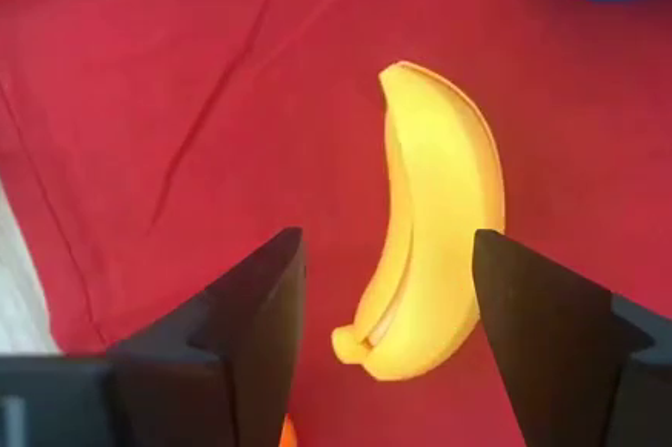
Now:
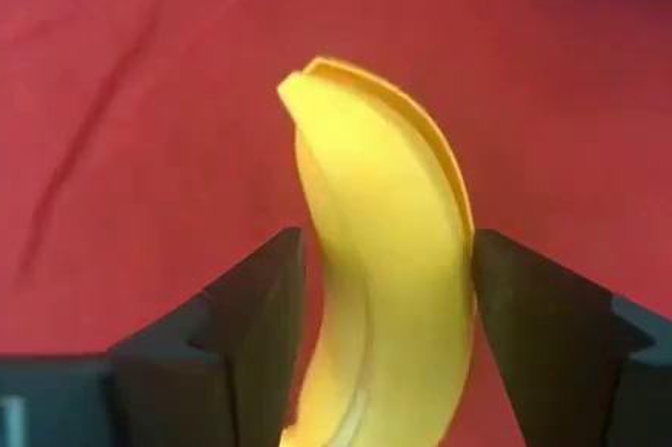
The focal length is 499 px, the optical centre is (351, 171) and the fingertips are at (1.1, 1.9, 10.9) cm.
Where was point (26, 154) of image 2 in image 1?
[160, 132]
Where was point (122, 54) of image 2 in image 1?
[232, 57]
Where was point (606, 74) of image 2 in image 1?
[603, 84]
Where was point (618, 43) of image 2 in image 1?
[612, 60]
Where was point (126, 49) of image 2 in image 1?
[236, 53]
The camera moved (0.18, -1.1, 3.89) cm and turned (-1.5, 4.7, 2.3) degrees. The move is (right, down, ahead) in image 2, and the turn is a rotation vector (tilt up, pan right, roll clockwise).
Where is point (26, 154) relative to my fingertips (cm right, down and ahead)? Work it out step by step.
Same point in image 1: (160, 132)
Lens distortion: small
Without the rotation = (160, 132) rotated by (1.5, -4.7, -2.3) degrees = (109, 126)
Shift in x = 109 - 26 = 83 px
Pixels from centre = 109 - 351 = -242 px
Depth = (focal length × move right - pixels from centre × move ahead) / shift = (499 × 0.18 - (-242) × 3.89) / 83 = (89.82 - (-941.38)) / 83 = 1031.2 / 83 = 12.4 cm
Right of the camera = (x - centre x) × depth / focal length = (26 - 351) × 12.4 / 499 = -8.1 cm
Down from the camera = (y - centre y) × depth / focal length = (154 - 171) × 12.4 / 499 = -0.4 cm
Offset = (right, down, depth) - fingertips = (-8.1, -0.4, 12.4) - (1.1, 1.9, 10.9) = (-9.2, -2.3, 1.5) cm
If I closed now, would that point be between the fingertips? no
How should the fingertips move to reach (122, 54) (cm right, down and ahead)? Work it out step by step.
Same point in image 1: (232, 57)
Lens distortion: small
Without the rotation = (232, 57) rotated by (1.5, -4.7, -2.3) degrees = (182, 46)
Shift in x = 182 - 122 = 60 px
Pixels from centre = 182 - 351 = -169 px
Depth = (focal length × move right - pixels from centre × move ahead) / shift = (499 × 0.18 - (-169) × 3.89) / 60 = (89.82 - (-657.41)) / 60 = 747.23 / 60 = 12.5 cm
Right of the camera = (x - centre x) × depth / focal length = (122 - 351) × 12.5 / 499 = -5.7 cm
Down from the camera = (y - centre y) × depth / focal length = (54 - 171) × 12.5 / 499 = -2.9 cm
Offset = (right, down, depth) - fingertips = (-5.7, -2.9, 12.5) - (1.1, 1.9, 10.9) = (-6.8, -4.8, 1.6) cm
If I closed now, would that point be between the fingertips? no
